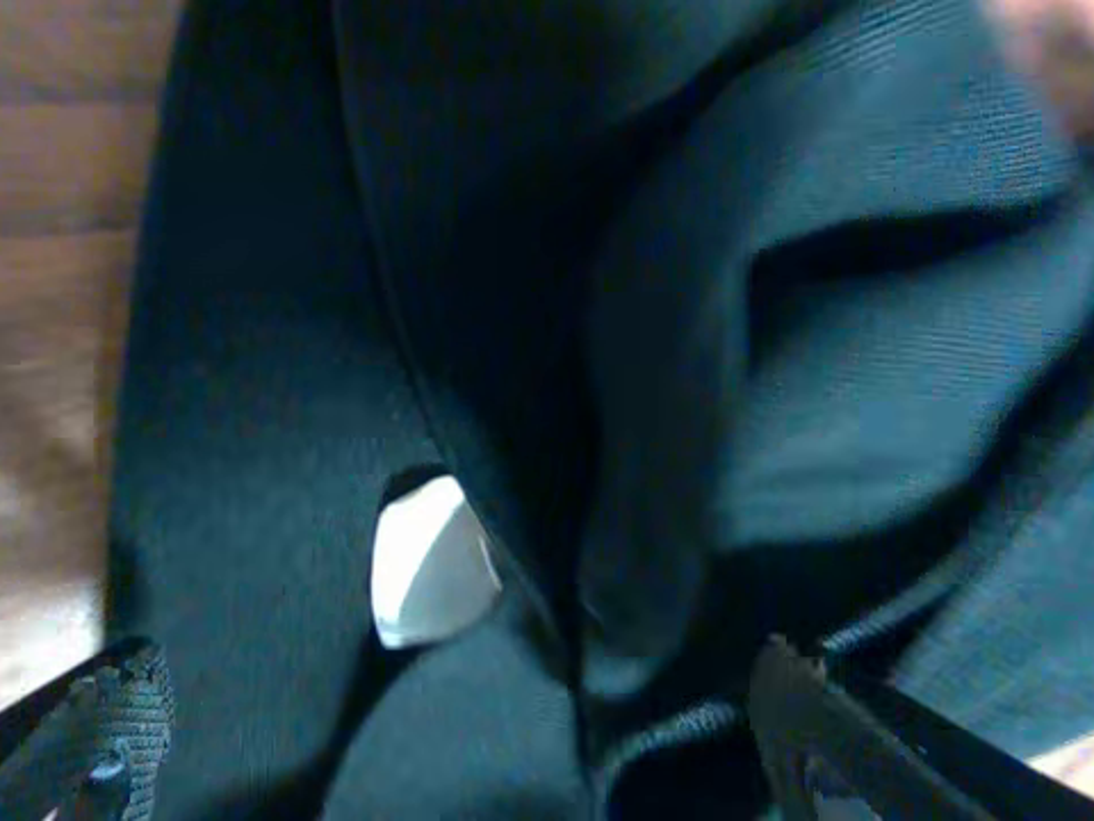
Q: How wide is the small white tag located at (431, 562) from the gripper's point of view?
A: 0.019 meters
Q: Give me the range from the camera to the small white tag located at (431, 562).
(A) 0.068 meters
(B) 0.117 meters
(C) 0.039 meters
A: B
